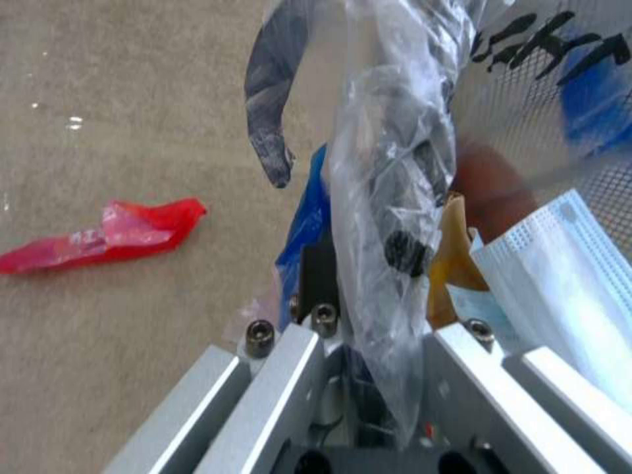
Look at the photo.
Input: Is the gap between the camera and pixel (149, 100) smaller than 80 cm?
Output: Yes.
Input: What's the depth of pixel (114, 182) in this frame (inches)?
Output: 18.4
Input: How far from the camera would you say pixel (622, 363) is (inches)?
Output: 5.0
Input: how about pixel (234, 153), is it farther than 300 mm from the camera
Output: Yes.
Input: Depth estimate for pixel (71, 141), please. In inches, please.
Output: 18.4
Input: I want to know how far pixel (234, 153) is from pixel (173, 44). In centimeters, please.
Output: 21.9
